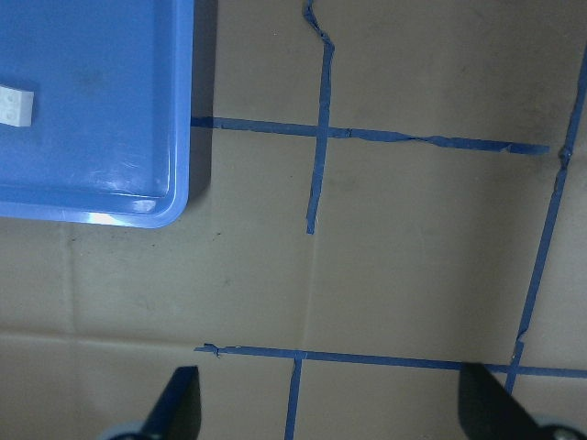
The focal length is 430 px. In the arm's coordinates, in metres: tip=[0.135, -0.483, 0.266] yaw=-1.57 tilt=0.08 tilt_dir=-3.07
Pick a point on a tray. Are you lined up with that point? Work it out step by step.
Tray: pixel (92, 206)
Spot straight below the gripper: (306, 226)
Gap right in the picture ≈ -0.202 m
Gap up in the picture ≈ 0.027 m
Picture right, in the arm's axes = (cos(yaw), sin(yaw)) = (cos(-1.57), sin(-1.57)) = (0.001, -1.000)
Picture up, in the arm's axes = (-sin(yaw), cos(yaw)) = (1.000, 0.001)
Move = gap right × picture right + gap up × picture up = -0.202 × (0.001, -1.000) + 0.027 × (1.000, 0.001) = (0.027, 0.202) m
Goal = tip + move = (0.135, -0.483) + (0.027, 0.202) = (0.162, -0.281) m
Distance to move = √(0.027² + 0.202²) = 0.204 m
Lined up (within 0.02 m)? 0.204 ≥ 0.02, so no
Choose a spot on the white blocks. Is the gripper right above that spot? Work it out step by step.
White blocks: pixel (17, 104)
Spot straight below the gripper: (306, 226)
Gap right in the picture ≈ -0.259 m
Gap up in the picture ≈ 0.121 m
Picture right, in the arm's axes = (cos(yaw), sin(yaw)) = (cos(-1.57), sin(-1.57)) = (0.001, -1.000)
Picture up, in the arm's axes = (-sin(yaw), cos(yaw)) = (1.000, 0.001)
Move = gap right × picture right + gap up × picture up = -0.259 × (0.001, -1.000) + 0.121 × (1.000, 0.001) = (0.121, 0.259) m
Goal = tip + move = (0.135, -0.483) + (0.121, 0.259) = (0.256, -0.224) m
Distance to move = √(0.121² + 0.259²) = 0.286 m
Lined up (within 0.02 m)? 0.286 ≥ 0.02, so no
